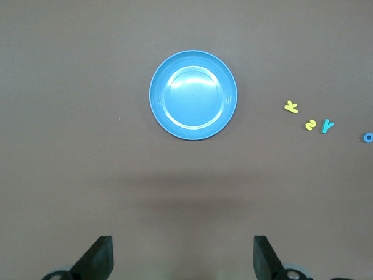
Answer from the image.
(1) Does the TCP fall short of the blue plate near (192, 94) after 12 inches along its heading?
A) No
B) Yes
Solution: B
